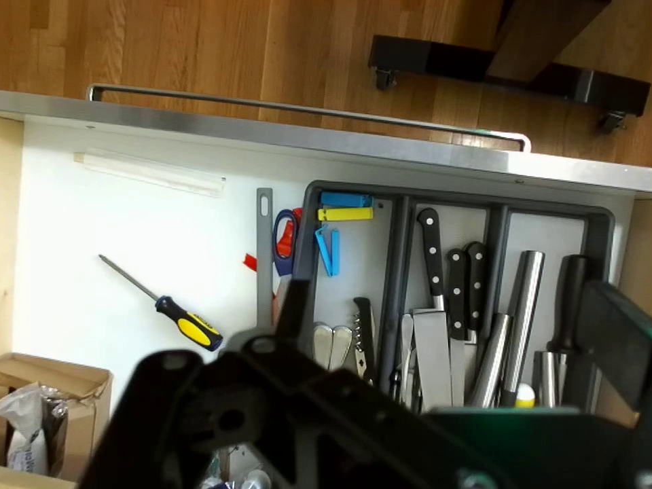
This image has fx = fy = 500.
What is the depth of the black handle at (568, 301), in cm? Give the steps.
True span: about 11.1 cm
Edge pixels: (562, 352), (574, 255)
Span in the image = sqrt((574 - 562)^2 + (352 - 255)^2) = 98 px
Depth = focal length * true span / span in the image = 500 * 11.1 / 98 = 56.6 cm
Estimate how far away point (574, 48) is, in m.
1.199
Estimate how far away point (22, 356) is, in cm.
68.8
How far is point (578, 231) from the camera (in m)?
0.562
